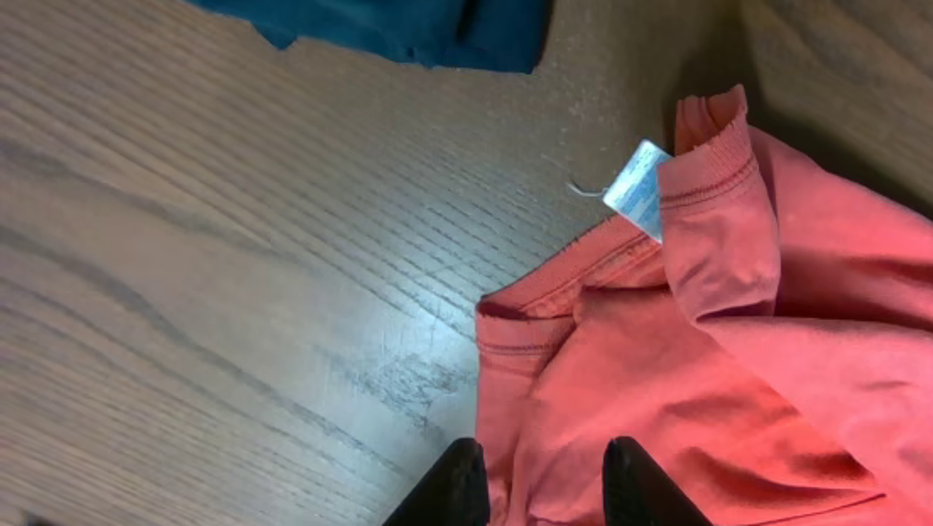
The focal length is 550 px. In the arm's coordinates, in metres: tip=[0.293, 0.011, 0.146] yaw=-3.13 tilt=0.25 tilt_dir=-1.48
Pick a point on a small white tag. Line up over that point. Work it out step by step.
Small white tag: at (632, 195)
Spot straight below the gripper: (550, 275)
Gap right in the image: about 0.035 m
Gap up in the image: about 0.037 m
Image right, in the arm's axes = (cos(yaw), sin(yaw)) = (cos(-3.13), sin(-3.13)) = (-1.000, -0.012)
Image up, in the arm's axes = (-sin(yaw), cos(yaw)) = (0.012, -1.000)
Move = gap right * image right + gap up * image up = 0.035 * (-1.000, -0.012) + 0.037 * (0.012, -1.000) = (-0.035, -0.037) m
New position = tip + move = (0.293, 0.011) + (-0.035, -0.037) = (0.258, -0.026) m
Length of the move = sqrt((-0.035)^2 + (-0.037)^2) = 0.051 m
Lined up to begin with (within 0.02 m)? 0.051 >= 0.02, so no
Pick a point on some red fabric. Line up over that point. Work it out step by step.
Red fabric: at (829, 356)
Spot straight below the gripper: (550, 275)
Gap right in the image: about 0.116 m
Gap up in the image: about -0.025 m
Image right, in the arm's axes = (cos(yaw), sin(yaw)) = (cos(-3.13), sin(-3.13)) = (-1.000, -0.012)
Image up, in the arm's axes = (-sin(yaw), cos(yaw)) = (0.012, -1.000)
Move = gap right * image right + gap up * image up = 0.116 * (-1.000, -0.012) + (-0.025) * (0.012, -1.000) = (-0.116, 0.024) m
New position = tip + move = (0.293, 0.011) + (-0.116, 0.024) = (0.177, 0.035) m
Length of the move = sqrt((-0.116)^2 + 0.024^2) = 0.118 m
Lined up to begin with (within 0.02 m)? 0.118 >= 0.02, so no
